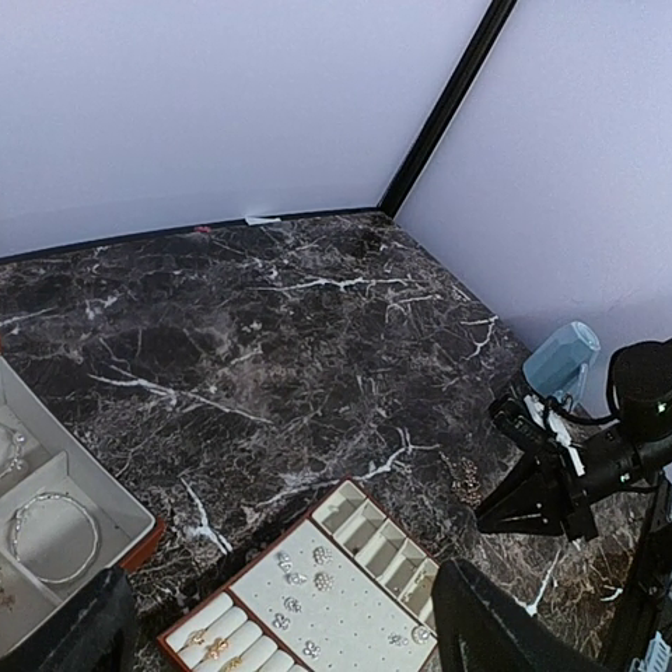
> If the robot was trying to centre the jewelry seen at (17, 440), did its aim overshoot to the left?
no
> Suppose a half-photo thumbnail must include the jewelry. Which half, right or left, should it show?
left
